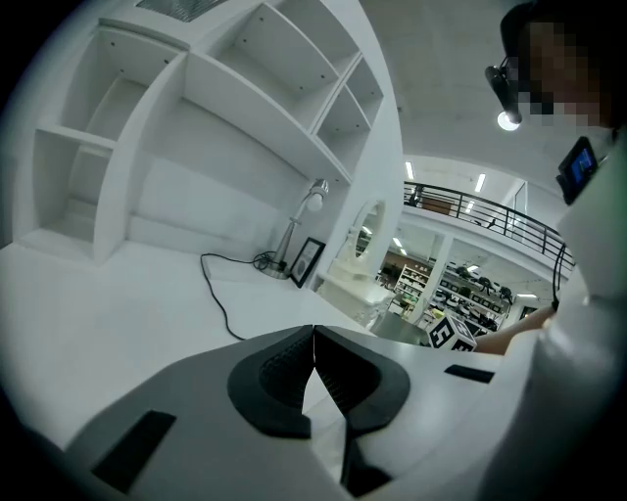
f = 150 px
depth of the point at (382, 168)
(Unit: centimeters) 122.6 centimeters, roughly.
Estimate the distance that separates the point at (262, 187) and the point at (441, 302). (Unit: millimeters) About 4262 millimeters.
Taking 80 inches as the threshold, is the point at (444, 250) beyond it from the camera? yes
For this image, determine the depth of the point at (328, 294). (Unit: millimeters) Estimated at 1026 millimeters.
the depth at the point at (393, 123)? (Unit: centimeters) Around 111.9 centimeters.
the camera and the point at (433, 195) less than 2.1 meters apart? no
